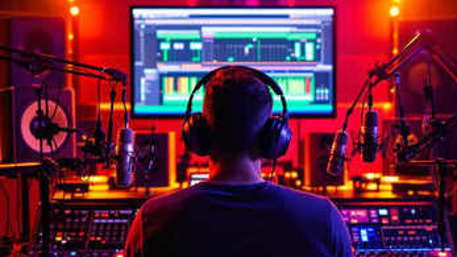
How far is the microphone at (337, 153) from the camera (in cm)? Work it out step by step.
Edges: (344, 130), (333, 176)
Actual size parallel to the image plane ≈ 16.0 cm
Size in the image = √((344 − 333)² + (176 − 130)²) = 47 px
Focal length ≈ 530 px
Depth = focal length × actual size ÷ size in the image = 530 × 16.0 ÷ 47 = 180.4 cm
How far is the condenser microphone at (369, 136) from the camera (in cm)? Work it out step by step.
Edges: (370, 109), (369, 163)
Actual size parallel to the image plane ≈ 17.8 cm
Size in the image = √((370 − 369)² + (163 − 109)²) = 54 px
Depth = focal length × actual size ÷ size in the image = 530 × 17.8 ÷ 54 = 174.7 cm
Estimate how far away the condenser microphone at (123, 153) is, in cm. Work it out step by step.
Edges: (126, 127), (123, 187)
Actual size parallel to the image plane ≈ 21.1 cm
Size in the image = √((126 − 123)² + (187 − 127)²) = 60 px
Depth = focal length × actual size ÷ size in the image = 530 × 21.1 ÷ 60 = 186.4 cm
